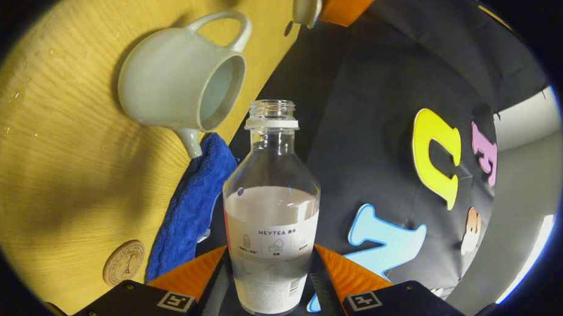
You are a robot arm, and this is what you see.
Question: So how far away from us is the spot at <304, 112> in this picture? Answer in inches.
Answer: 18.3

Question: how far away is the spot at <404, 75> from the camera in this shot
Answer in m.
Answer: 0.476

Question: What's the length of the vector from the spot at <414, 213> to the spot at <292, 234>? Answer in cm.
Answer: 53.4

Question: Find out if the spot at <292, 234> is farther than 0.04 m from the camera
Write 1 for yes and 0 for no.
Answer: 1

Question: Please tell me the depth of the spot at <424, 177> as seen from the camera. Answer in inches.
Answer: 17.7

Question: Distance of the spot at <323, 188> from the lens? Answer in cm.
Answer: 42.7

